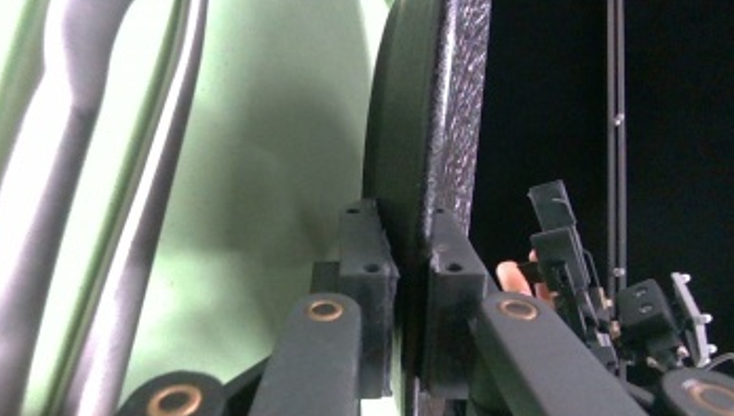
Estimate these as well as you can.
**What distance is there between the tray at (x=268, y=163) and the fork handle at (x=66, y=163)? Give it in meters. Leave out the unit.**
0.070

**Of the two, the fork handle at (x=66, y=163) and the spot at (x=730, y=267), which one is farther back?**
spot at (x=730, y=267)

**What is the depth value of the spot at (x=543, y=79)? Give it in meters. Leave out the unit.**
1.188

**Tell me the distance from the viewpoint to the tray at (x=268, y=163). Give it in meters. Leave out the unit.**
0.135

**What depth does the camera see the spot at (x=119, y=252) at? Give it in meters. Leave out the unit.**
0.077

